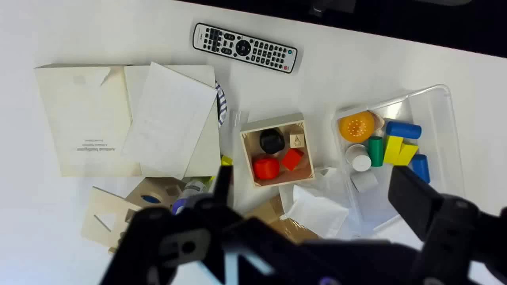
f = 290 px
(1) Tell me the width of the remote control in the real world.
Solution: approx. 1.9 inches
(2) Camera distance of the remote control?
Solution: approx. 22.4 inches
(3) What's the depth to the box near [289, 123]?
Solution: approx. 23.2 inches
